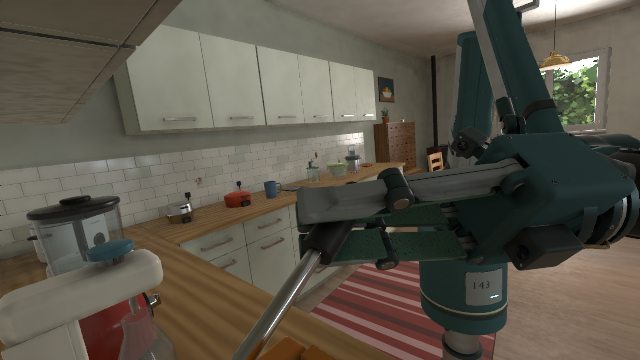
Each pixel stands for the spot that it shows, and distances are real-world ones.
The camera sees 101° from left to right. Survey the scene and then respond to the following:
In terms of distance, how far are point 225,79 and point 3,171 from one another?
4.188 feet

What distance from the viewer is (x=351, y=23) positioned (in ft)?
10.570

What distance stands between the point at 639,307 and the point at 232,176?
3109 millimetres

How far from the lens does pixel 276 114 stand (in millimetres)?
2238

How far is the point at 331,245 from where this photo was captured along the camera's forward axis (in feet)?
0.598

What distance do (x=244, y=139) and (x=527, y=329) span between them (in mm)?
2517

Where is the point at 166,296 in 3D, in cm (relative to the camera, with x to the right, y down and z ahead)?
(-49.4, 37.5, 84.7)

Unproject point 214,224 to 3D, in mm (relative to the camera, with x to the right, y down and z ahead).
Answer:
(-634, 267, 1583)

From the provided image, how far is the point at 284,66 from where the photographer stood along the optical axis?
2286 millimetres

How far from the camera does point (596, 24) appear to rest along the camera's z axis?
3855 millimetres

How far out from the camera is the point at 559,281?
215.2 centimetres

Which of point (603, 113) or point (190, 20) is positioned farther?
point (603, 113)

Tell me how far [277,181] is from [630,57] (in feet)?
17.094

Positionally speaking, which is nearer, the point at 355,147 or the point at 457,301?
the point at 457,301

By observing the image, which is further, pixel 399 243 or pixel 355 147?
pixel 355 147

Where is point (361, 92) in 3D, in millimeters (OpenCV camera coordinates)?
(502, -1059, 3188)

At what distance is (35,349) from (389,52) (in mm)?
4872

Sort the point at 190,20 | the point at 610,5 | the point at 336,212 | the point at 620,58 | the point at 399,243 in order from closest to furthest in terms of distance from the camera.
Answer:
the point at 336,212 → the point at 399,243 → the point at 190,20 → the point at 610,5 → the point at 620,58

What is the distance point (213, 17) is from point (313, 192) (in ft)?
8.202

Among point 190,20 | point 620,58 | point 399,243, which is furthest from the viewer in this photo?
point 620,58

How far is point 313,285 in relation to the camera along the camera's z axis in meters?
2.269

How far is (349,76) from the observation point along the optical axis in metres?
2.995

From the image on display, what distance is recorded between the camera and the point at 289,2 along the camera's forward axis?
257.6 centimetres
